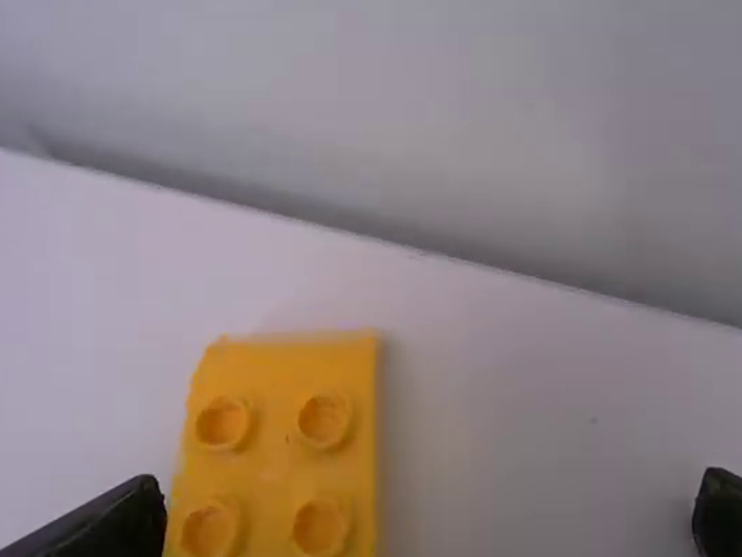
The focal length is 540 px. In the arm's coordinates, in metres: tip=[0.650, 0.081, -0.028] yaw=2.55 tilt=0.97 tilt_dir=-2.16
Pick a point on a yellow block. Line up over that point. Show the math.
Yellow block: at (277, 480)
Where the gripper would land: (431, 511)
Error right in the image ≈ -0.024 m
Error up in the image ≈ 0.002 m
Image right, in the arm's axes = (cos(yaw), sin(yaw)) = (cos(2.55), sin(2.55)) = (-0.830, 0.558)
Image up, in the arm's axes = (-sin(yaw), cos(yaw)) = (-0.558, -0.830)
Move = error right * image right + error up * image up = -0.024 * (-0.830, 0.558) + 0.002 * (-0.558, -0.830) = (0.019, -0.015) m
Target = tip + move = (0.650, 0.081) + (0.019, -0.015) = (0.669, 0.066) m
Length of the move = sqrt(0.019^2 + (-0.015)^2) = 0.024 m
Lined up already (within 0.02 m)? 0.024 >= 0.02, so no
